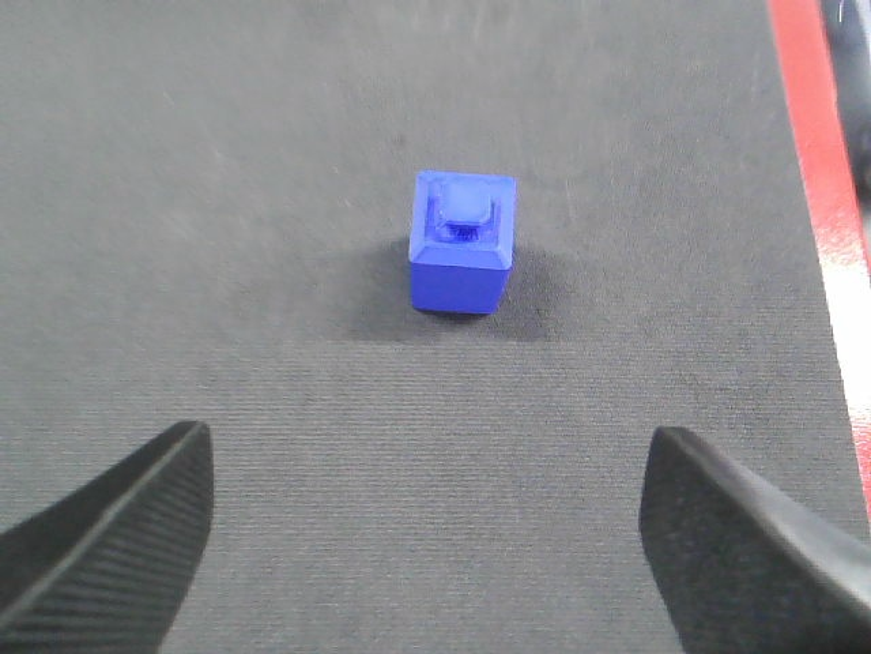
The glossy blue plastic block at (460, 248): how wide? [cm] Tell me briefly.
Roughly 4.5 cm.

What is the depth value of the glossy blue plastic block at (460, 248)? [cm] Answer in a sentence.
The depth is 29.3 cm.

